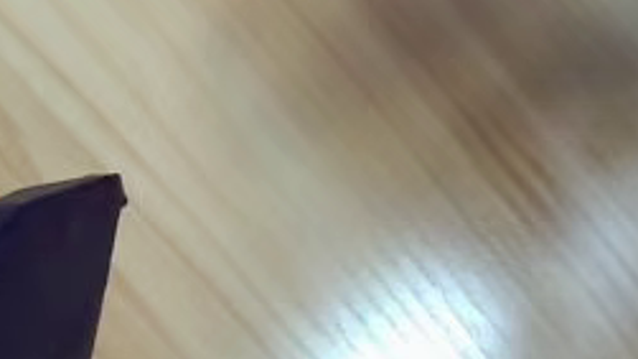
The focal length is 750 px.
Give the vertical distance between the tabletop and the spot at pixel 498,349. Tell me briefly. It's 0.0 inches up.
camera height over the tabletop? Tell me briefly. The camera is at 7.8 inches.
